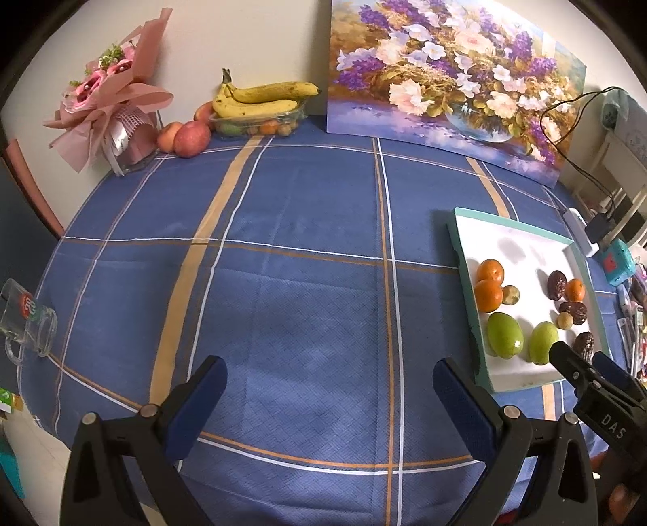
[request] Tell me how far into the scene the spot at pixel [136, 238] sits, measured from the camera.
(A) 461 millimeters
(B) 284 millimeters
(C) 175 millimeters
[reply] (B) 284 millimeters
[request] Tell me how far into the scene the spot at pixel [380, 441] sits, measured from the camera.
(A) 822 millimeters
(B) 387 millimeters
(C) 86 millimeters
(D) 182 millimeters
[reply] (D) 182 millimeters
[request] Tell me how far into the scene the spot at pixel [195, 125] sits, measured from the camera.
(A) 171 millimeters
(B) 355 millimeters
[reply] (B) 355 millimeters
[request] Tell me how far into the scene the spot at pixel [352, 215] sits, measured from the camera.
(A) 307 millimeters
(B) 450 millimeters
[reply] (A) 307 millimeters
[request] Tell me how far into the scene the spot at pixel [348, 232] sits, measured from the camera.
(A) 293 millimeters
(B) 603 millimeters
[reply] (A) 293 millimeters
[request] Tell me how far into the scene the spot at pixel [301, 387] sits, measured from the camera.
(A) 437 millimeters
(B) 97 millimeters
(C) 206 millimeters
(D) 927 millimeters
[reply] (C) 206 millimeters
